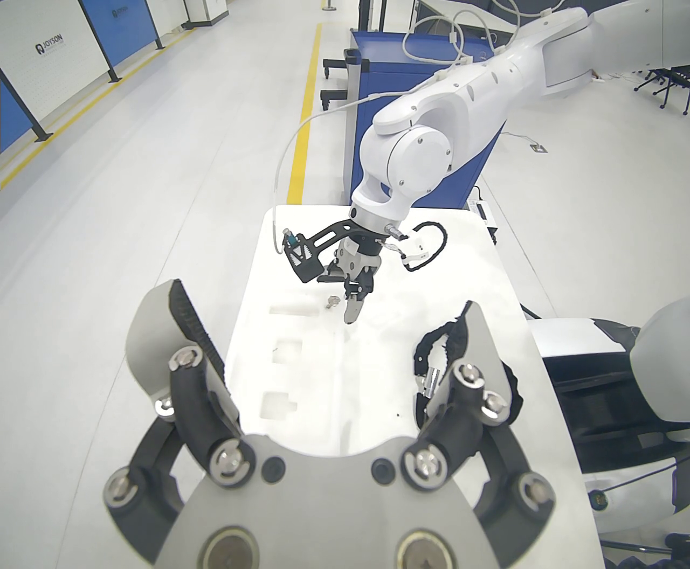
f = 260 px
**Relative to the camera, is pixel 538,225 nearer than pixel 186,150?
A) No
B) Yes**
B)

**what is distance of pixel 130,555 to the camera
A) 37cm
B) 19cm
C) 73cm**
C)

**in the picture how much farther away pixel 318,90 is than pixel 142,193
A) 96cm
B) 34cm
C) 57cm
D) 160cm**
A)

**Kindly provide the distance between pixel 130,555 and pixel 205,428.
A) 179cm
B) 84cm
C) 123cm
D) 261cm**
C)

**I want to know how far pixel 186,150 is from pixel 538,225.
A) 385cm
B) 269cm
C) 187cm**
B)

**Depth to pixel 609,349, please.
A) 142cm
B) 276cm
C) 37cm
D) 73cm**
D)

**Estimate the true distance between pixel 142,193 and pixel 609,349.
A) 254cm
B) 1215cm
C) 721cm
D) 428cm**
A)

